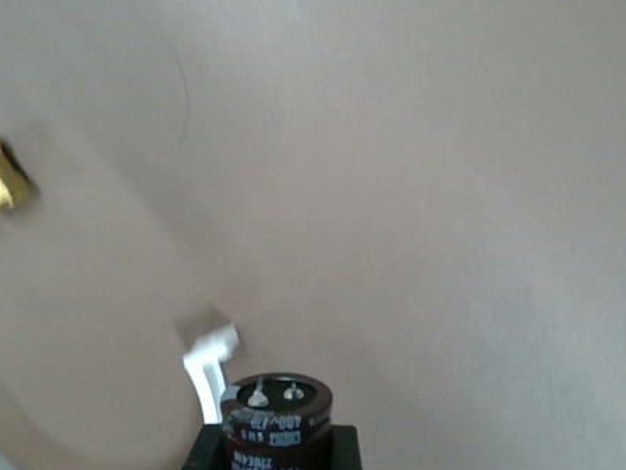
camera-to-surface at [151, 92] distance: 28cm
the surface at [53, 115] range from camera: 28cm
the surface at [14, 71] camera depth: 28cm
